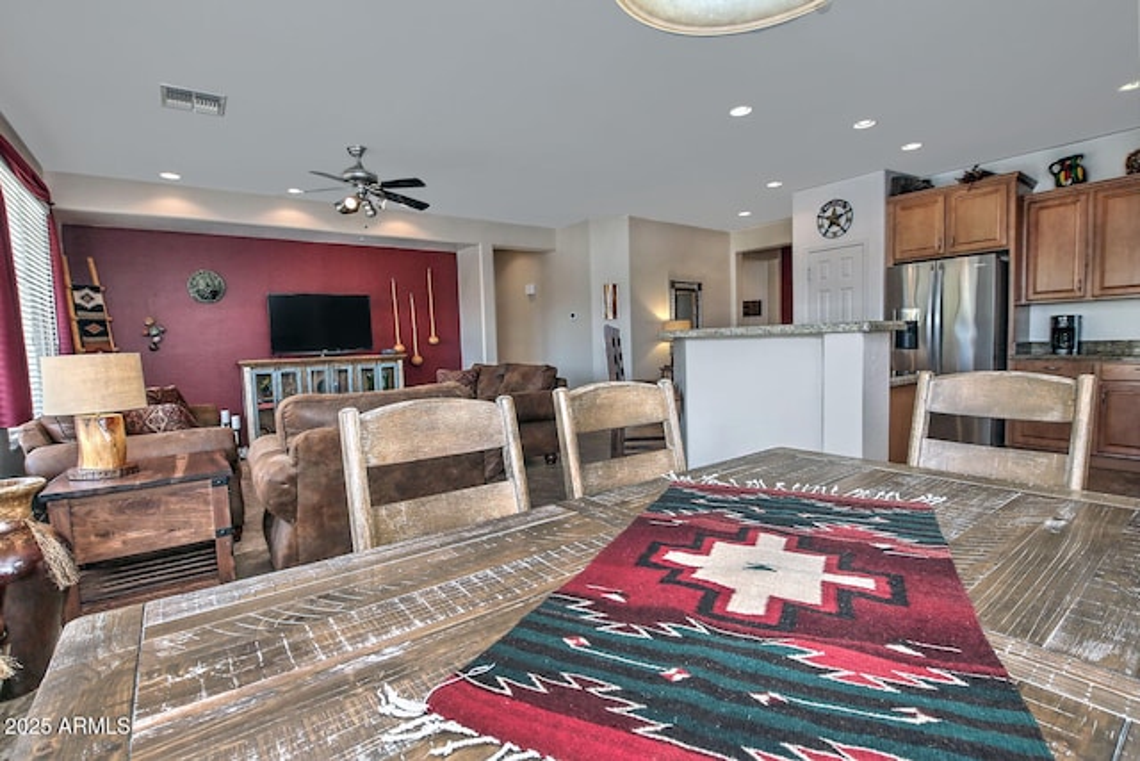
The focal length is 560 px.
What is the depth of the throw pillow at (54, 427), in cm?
275.4
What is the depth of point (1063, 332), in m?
4.41
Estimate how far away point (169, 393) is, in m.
4.22
